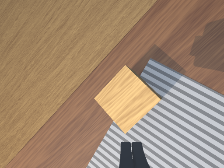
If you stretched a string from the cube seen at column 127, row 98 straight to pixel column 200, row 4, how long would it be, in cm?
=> The Euclidean distance from the cube seen at column 127, row 98 to pixel column 200, row 4 measures 16 cm.
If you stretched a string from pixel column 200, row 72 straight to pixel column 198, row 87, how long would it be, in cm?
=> The Euclidean distance from pixel column 200, row 72 to pixel column 198, row 87 measures 2 cm.
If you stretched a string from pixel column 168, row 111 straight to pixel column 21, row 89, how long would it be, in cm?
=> The Euclidean distance from pixel column 168, row 111 to pixel column 21, row 89 measures 113 cm.
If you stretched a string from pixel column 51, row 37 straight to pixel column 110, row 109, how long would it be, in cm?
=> The Euclidean distance from pixel column 51, row 37 to pixel column 110, row 109 measures 100 cm.
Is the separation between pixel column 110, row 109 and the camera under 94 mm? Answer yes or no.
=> no
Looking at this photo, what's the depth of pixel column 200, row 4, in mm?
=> Pixel column 200, row 4 sits 214 mm from the camera.
